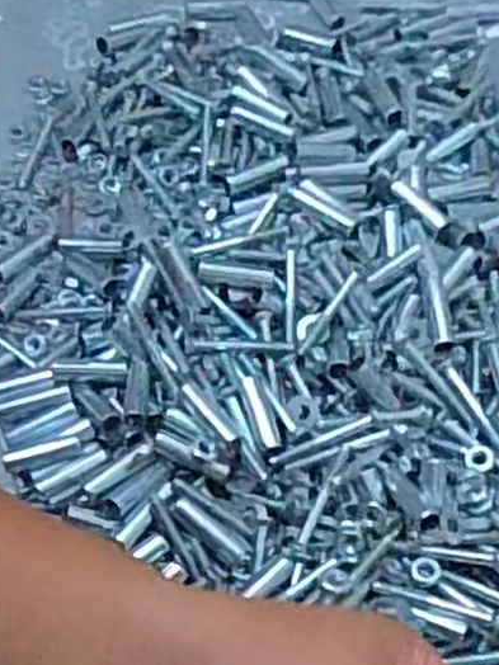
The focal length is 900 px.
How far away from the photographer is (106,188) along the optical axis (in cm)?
55.0

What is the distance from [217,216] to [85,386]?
0.431ft

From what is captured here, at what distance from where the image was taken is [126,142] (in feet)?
1.820

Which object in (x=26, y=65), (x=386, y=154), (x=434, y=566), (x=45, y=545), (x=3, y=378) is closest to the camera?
(x=45, y=545)

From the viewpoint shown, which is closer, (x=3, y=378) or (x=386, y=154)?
(x=3, y=378)

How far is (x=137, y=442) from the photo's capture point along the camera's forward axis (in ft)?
1.410

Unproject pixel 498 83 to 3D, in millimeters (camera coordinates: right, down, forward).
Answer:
(157, -156, 632)

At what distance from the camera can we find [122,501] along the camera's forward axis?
0.417 meters

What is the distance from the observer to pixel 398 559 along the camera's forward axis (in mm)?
412

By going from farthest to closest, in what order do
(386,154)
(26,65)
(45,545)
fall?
(26,65) > (386,154) > (45,545)

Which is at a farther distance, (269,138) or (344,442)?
(269,138)

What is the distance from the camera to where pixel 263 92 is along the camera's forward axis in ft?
1.904

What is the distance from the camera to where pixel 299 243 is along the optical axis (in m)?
0.494

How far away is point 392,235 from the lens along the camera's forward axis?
0.518m

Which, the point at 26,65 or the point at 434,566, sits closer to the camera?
the point at 434,566

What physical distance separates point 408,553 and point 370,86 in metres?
0.305

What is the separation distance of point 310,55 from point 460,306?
0.212 metres

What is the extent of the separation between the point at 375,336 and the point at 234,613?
212 mm

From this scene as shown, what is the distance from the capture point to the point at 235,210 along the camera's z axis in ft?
1.735

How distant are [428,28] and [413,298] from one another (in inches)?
10.31

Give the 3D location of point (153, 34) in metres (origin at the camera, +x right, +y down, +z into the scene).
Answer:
(-0.063, -0.187, 0.609)

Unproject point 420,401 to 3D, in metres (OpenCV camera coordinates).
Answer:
(0.084, 0.035, 0.456)

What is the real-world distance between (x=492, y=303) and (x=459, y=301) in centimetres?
1.7
